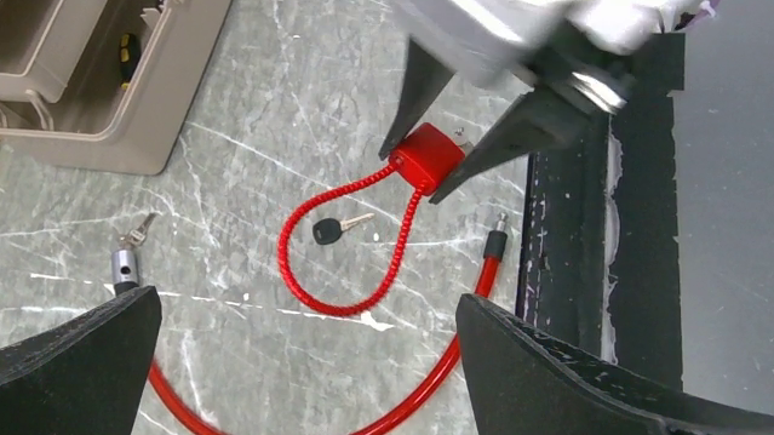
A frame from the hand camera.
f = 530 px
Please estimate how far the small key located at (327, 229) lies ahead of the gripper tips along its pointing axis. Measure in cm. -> about 26.0cm
